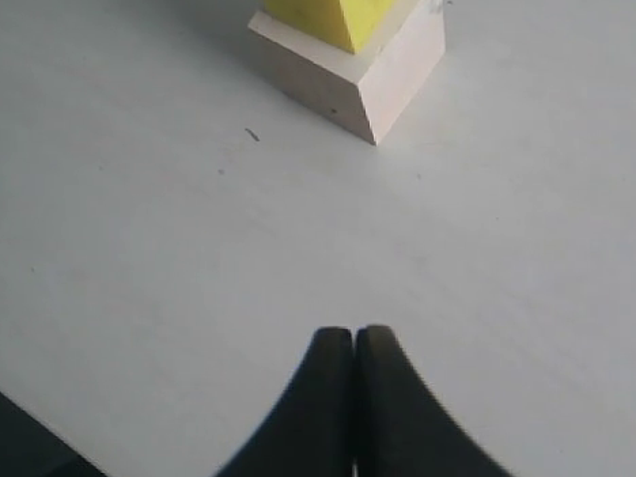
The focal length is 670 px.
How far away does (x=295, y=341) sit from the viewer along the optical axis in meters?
0.395

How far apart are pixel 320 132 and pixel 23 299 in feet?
0.712

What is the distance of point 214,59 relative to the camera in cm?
46.7

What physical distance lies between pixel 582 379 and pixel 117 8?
405 millimetres

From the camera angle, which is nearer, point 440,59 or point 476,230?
point 476,230

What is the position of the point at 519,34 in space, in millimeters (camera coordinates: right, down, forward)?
(131, -132, 422)

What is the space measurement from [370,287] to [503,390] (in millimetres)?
92

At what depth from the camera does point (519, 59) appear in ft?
1.368

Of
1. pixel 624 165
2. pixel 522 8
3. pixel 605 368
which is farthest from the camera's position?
pixel 522 8

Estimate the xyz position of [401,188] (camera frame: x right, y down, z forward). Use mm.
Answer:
(51, -31, 409)

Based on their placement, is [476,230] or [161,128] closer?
[476,230]

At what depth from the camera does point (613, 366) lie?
0.355 metres

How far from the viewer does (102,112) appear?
473 mm

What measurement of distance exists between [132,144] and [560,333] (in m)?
0.299

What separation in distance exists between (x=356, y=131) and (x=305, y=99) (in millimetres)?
41

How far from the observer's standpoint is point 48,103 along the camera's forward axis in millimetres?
485

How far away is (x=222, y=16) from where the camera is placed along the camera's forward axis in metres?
0.477

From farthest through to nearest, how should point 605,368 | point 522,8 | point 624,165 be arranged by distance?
point 522,8 → point 624,165 → point 605,368

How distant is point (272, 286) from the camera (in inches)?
16.08

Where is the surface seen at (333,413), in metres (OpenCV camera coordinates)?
(0.002, 0.023, 0.088)

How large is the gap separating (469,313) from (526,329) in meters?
0.032

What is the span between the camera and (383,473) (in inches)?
2.97
